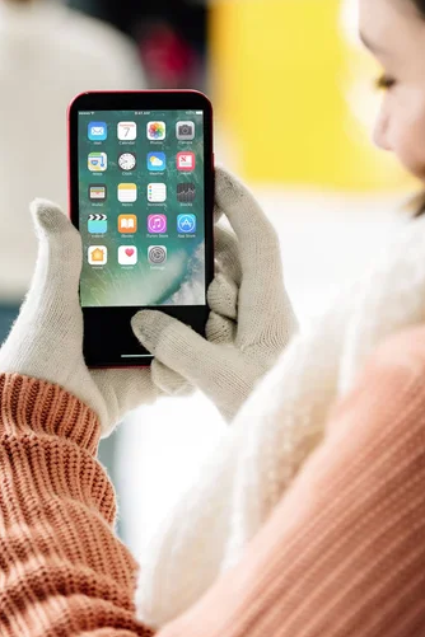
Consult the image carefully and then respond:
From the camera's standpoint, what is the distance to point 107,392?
2.71 ft

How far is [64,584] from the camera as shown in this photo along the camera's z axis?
1.96ft

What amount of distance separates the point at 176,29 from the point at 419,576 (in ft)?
16.5

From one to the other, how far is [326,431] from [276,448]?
26 millimetres

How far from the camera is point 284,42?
4.30 metres

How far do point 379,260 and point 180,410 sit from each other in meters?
1.87

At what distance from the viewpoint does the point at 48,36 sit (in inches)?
91.1

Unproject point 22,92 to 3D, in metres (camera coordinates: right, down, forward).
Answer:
(-0.37, -0.44, 2.24)

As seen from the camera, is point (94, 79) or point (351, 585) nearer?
point (351, 585)

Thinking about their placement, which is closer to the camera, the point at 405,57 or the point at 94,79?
the point at 405,57

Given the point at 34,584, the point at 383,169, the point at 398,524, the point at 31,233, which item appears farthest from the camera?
the point at 383,169

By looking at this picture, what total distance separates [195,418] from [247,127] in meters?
2.34

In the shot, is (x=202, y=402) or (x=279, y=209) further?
(x=279, y=209)

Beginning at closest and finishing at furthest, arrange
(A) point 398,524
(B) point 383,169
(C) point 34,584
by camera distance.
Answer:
1. (A) point 398,524
2. (C) point 34,584
3. (B) point 383,169

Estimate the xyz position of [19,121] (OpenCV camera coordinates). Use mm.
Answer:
(-375, -384, 2222)

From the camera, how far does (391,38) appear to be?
0.55 m

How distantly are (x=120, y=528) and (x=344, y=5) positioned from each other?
267 cm

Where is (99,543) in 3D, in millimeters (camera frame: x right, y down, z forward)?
(-63, 126, 638)

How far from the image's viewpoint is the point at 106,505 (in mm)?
720

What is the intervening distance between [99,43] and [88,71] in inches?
5.1

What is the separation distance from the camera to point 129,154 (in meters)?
0.86

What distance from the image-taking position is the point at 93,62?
2.30 m

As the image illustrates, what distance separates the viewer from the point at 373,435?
0.47 meters
